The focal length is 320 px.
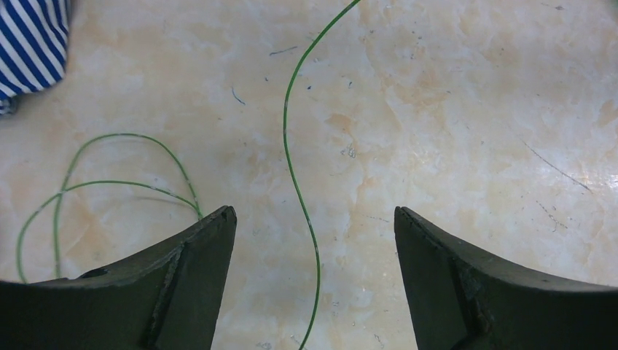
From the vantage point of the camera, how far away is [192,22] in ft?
0.857

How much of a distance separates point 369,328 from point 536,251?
0.146 meters

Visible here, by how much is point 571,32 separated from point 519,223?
18.9 cm

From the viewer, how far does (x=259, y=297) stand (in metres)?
0.226

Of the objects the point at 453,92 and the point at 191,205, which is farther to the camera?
the point at 453,92

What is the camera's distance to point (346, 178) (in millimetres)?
247

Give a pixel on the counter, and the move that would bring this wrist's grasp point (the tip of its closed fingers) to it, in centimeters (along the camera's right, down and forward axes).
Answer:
(474,109), offset (13.7, -7.5, 11.7)

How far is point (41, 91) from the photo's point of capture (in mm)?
241

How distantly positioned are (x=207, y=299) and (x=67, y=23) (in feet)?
0.858

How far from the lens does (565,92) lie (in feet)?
0.904

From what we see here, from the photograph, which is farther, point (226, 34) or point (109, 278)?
point (226, 34)

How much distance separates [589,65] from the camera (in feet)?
0.926

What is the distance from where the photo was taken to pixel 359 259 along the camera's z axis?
0.236 metres

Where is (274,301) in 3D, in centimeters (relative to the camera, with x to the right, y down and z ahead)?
(-2.9, 9.1, 22.6)

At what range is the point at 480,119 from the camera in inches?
10.41

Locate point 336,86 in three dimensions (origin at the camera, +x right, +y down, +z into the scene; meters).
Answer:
(0.018, -0.073, 0.260)

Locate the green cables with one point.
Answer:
(285, 130)

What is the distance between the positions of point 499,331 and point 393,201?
0.184m

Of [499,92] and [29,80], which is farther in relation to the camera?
[499,92]
